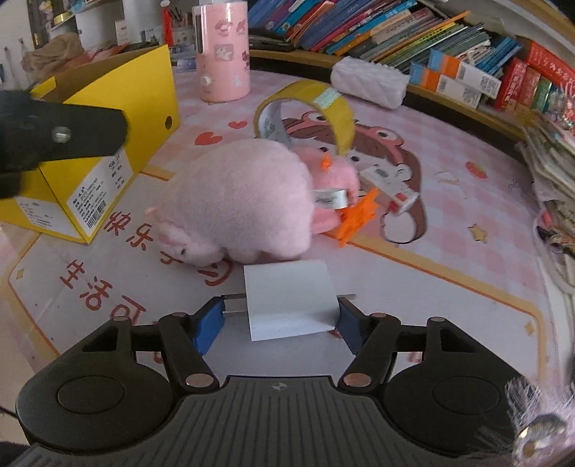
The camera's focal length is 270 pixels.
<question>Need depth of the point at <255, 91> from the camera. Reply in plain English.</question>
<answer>Along the camera's viewing axis, the point at <255, 91> is 40.6 cm out.</answer>
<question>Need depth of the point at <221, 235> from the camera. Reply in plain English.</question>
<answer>Along the camera's viewing axis, the point at <221, 235> is 15.3 cm out.</answer>
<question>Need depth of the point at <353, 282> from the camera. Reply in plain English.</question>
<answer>Along the camera's viewing axis, the point at <353, 282> is 18.7 cm out.</answer>
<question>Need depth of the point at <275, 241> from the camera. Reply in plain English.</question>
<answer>Along the camera's viewing axis, the point at <275, 241> is 15.8 cm out.</answer>
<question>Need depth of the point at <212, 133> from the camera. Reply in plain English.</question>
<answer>Along the camera's viewing axis, the point at <212, 133> is 31.2 cm out.</answer>
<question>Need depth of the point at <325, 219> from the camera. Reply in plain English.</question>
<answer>Along the camera's viewing axis, the point at <325, 219> is 18.3 cm out.</answer>
